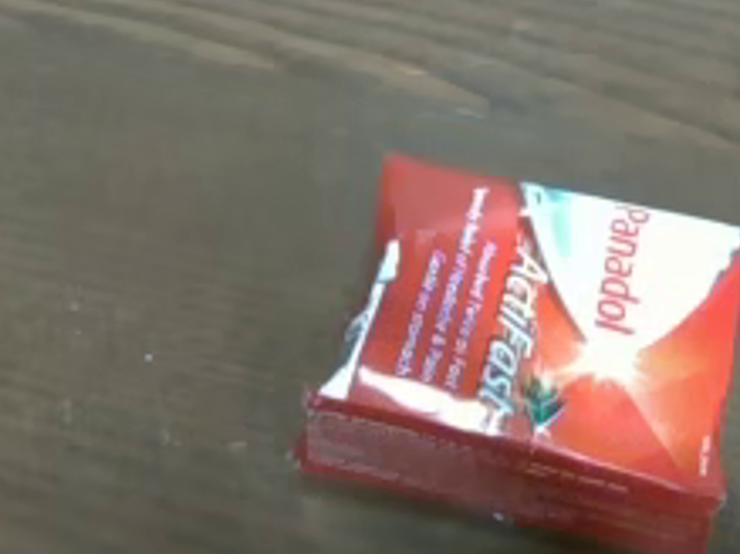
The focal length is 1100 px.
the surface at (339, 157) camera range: 29.9 cm
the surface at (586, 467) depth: 20.9 cm
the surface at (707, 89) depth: 31.6 cm
